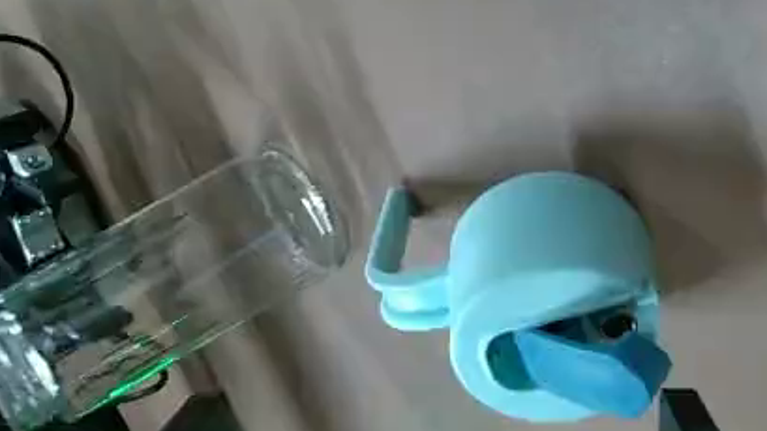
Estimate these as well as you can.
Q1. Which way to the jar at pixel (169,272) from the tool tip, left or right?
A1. Left

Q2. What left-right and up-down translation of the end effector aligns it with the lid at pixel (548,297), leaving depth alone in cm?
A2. 2.4 centimeters to the right; 1.0 centimeters up

